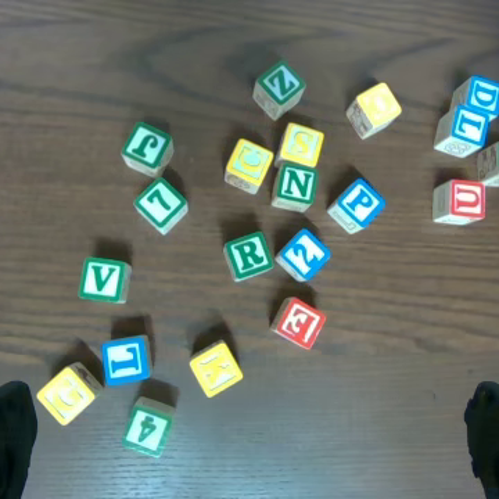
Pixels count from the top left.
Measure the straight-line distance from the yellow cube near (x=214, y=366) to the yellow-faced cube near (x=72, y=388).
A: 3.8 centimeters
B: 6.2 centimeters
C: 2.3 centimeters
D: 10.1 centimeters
D
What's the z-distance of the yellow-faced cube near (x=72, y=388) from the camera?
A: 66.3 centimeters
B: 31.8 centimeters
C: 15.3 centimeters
B
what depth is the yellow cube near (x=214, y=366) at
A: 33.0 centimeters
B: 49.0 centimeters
A
